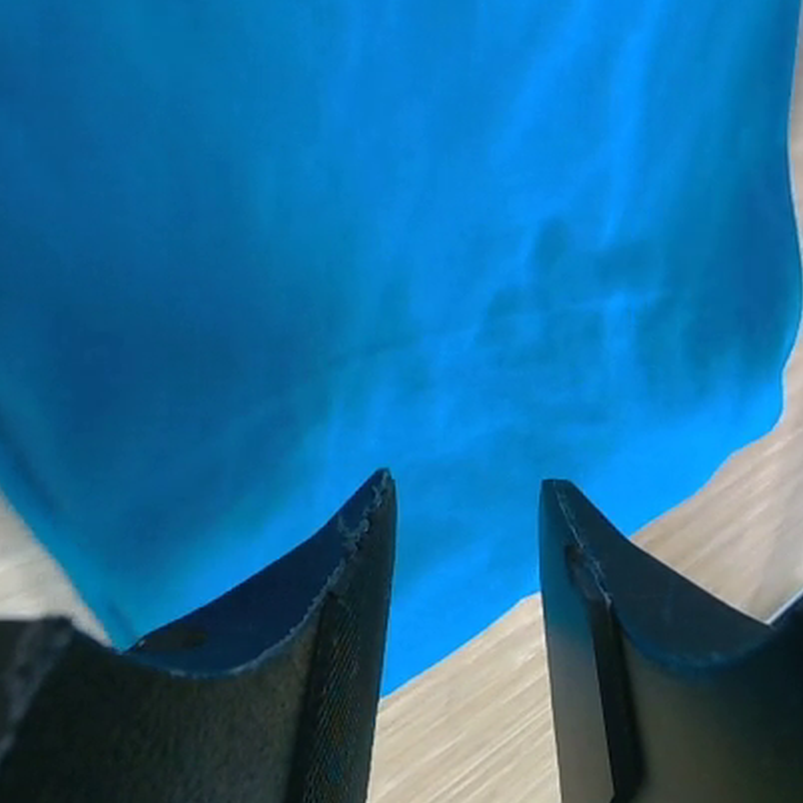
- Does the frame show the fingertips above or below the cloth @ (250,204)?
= below
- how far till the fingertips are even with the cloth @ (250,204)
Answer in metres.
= 0.042
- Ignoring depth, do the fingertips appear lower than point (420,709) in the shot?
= no
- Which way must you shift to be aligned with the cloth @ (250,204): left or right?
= left
